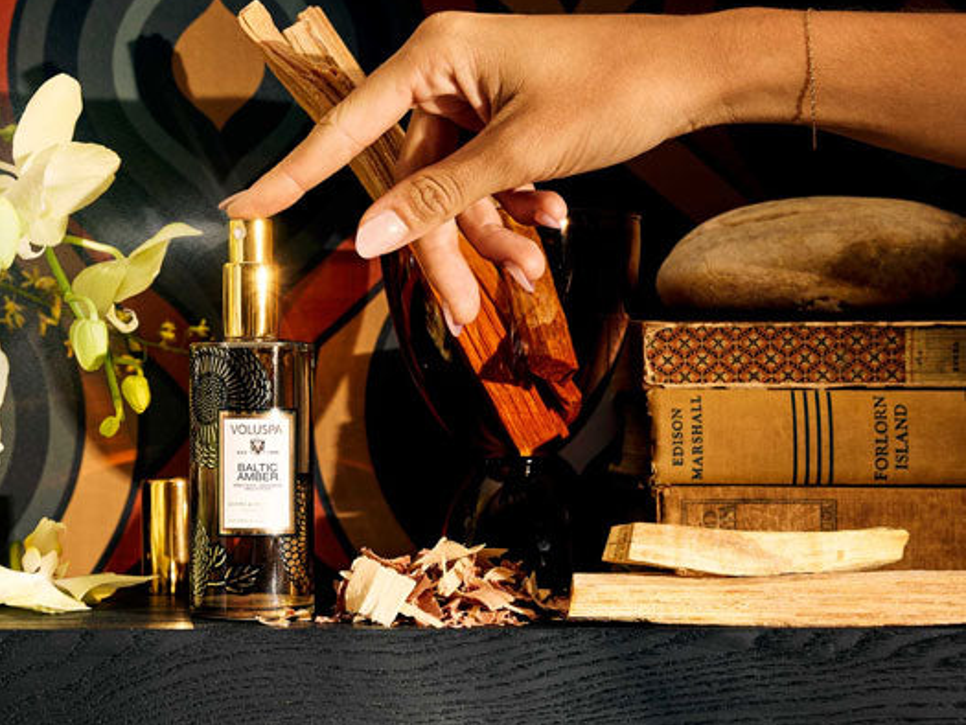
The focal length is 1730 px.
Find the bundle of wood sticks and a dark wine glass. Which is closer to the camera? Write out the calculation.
Bundle of wood sticks: pixel (508, 315), depth: about 66.9 cm
Dark wine glass: pixel (563, 468), depth: about 73.7 cm
Comparison: 66.9 < 73.7
Answer: bundle of wood sticks
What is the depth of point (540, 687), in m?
0.595
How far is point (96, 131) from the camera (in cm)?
79.0
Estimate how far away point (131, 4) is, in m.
0.795
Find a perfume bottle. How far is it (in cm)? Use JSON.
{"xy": [249, 448], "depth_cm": 63.4}
